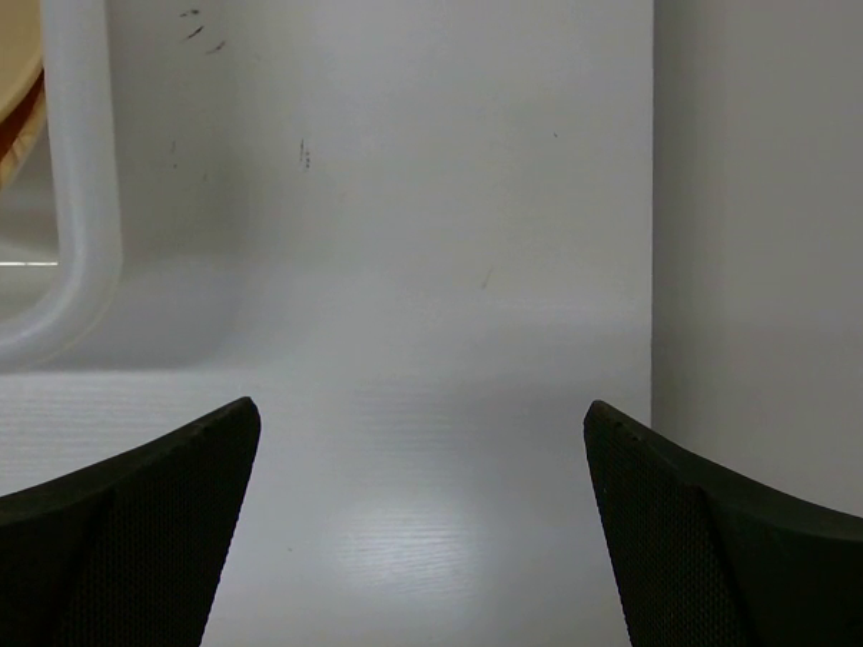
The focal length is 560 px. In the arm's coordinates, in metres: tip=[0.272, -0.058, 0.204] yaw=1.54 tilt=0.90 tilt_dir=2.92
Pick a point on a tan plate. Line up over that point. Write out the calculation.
Tan plate: at (5, 25)
Spot straight below the gripper: (360, 374)
Gap right in the picture ≈ -0.163 m
Gap up in the picture ≈ 0.159 m
Picture right, in the arm's axes = (cos(yaw), sin(yaw)) = (cos(1.54), sin(1.54)) = (0.031, 1.000)
Picture up, in the arm's axes = (-sin(yaw), cos(yaw)) = (-1.000, 0.031)
Move = gap right × picture right + gap up × picture up = -0.163 × (0.031, 1.000) + 0.159 × (-1.000, 0.031) = (-0.164, -0.158) m
New position = tip + move = (0.272, -0.058) + (-0.164, -0.158) = (0.108, -0.216) m
Distance to move = √((-0.164)² + (-0.158)²) = 0.228 m
Already lined up (within 0.02 m)? 0.228 ≥ 0.02, so no
